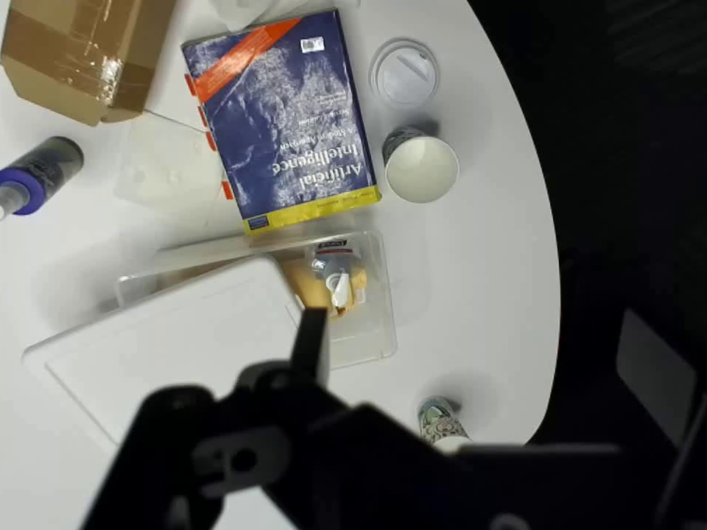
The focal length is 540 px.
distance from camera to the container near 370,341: 32.0 in
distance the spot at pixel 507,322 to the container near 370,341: 9.9 in
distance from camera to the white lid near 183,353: 27.1 in
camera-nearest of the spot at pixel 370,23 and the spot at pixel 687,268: the spot at pixel 370,23
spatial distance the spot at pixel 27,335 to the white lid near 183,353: 10.9 in
